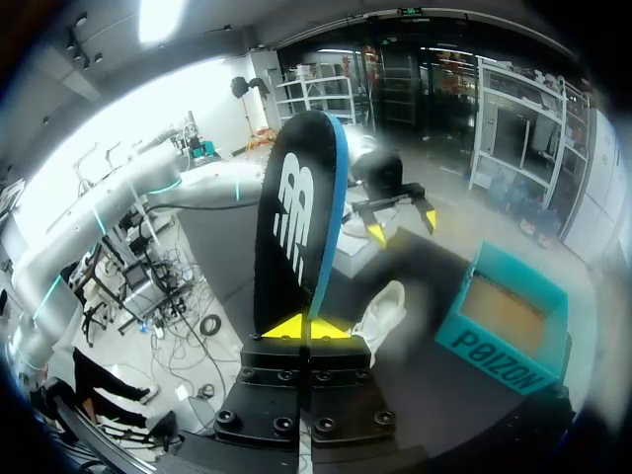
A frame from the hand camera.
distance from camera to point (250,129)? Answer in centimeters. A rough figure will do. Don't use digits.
four hundred thirty-seven centimetres
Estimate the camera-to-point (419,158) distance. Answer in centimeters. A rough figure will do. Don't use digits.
three hundred seven centimetres
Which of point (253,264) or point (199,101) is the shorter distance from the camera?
point (253,264)
